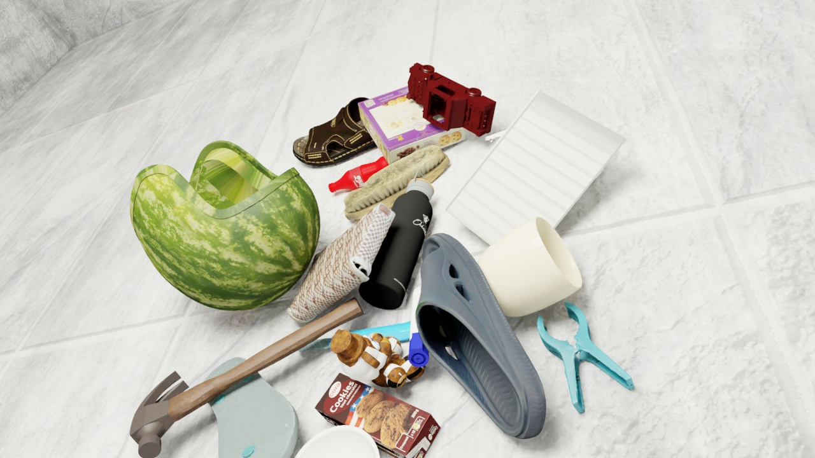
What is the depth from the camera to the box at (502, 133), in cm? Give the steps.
Opposite edges: (488, 135), (598, 155)
Actual size parallel to the image plane ≈ 15.9 cm
Apparent size = √((598 − 488)² + (155 − 135)²) = 112 px
Focal length ≈ 580 px
Depth = focal length × actual size / apparent size = 580 × 15.9 / 112 = 82.3 cm
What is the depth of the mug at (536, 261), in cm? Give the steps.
Opposite edges: (492, 292), (569, 251)
Actual size parallel to the image plane ≈ 10.3 cm
Apparent size = √((569 − 492)² + (292 − 251)²) = 87 px
Depth = focal length × actual size / apparent size = 580 × 10.3 / 87 = 68.7 cm
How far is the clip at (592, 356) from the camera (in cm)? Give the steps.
Opposite edges: (538, 316), (584, 411)
Actual size parallel to the image plane ≈ 11.2 cm
Apparent size = √((584 − 538)² + (411 − 316)²) = 106 px
Depth = focal length × actual size / apparent size = 580 × 11.2 / 106 = 61.3 cm
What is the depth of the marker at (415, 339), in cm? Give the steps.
Opposite edges: (418, 286), (418, 367)
Actual size parallel to the image plane ≈ 9.9 cm
Apparent size = 367 − 286 = 81 px
Depth = focal length × actual size / apparent size = 580 × 9.9 / 81 = 70.9 cm
